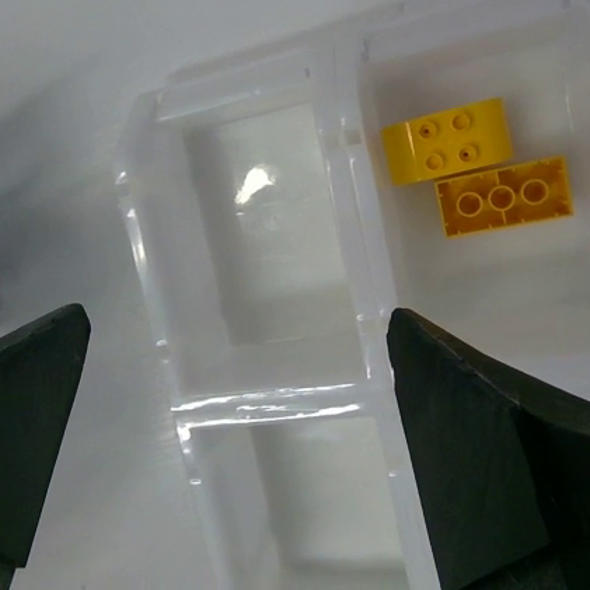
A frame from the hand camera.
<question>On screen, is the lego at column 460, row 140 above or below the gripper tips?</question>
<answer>above</answer>
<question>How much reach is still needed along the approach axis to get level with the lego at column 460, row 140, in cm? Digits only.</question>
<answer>13.4</answer>
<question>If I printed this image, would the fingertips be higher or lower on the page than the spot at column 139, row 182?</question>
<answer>lower</answer>
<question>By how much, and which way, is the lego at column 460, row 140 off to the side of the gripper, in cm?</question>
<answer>right 10.5</answer>
